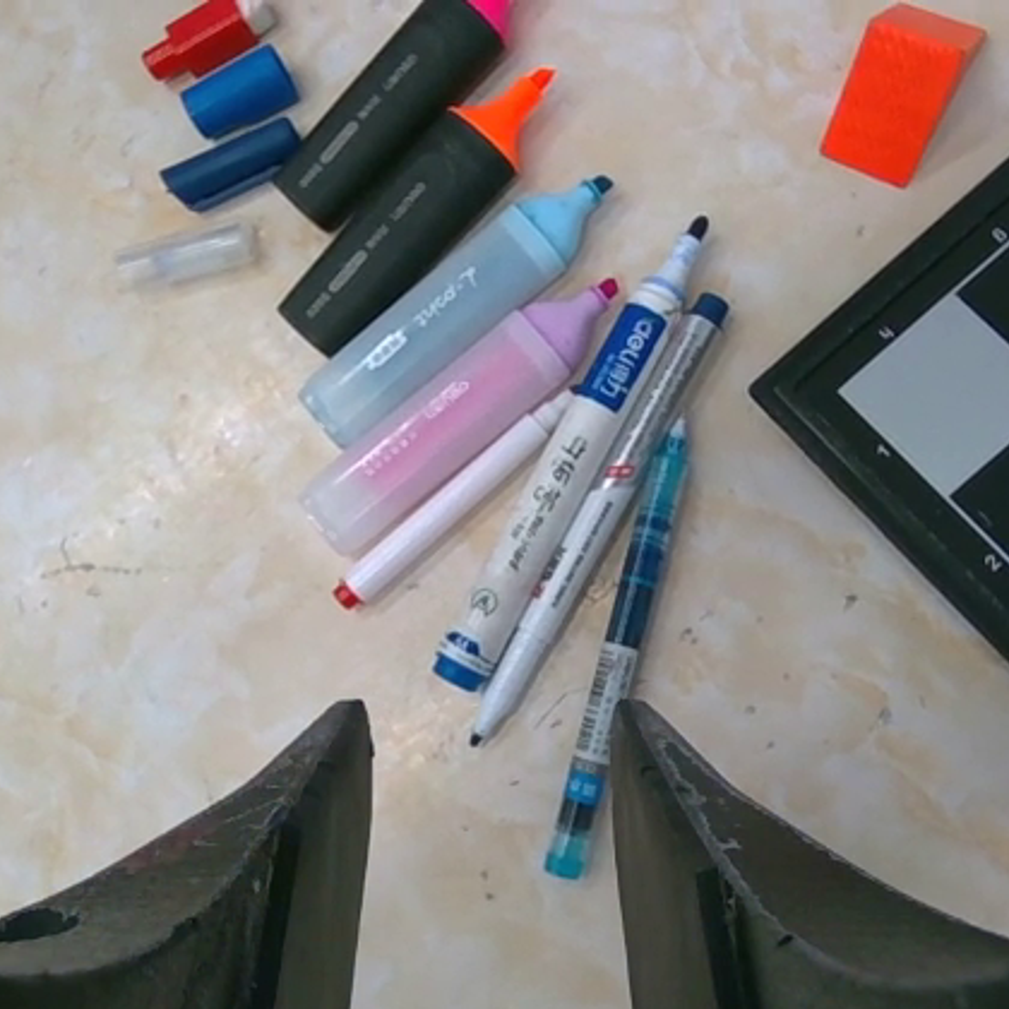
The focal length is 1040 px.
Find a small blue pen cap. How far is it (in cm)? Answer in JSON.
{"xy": [246, 90], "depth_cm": 30.1}
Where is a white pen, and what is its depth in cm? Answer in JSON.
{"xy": [606, 503], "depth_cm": 26.6}
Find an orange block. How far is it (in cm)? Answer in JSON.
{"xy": [904, 73], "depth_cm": 25.9}
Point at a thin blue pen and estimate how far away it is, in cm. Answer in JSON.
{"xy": [642, 570], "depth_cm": 26.4}
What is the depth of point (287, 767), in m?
0.12
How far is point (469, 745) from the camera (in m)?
0.27
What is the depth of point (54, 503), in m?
0.31
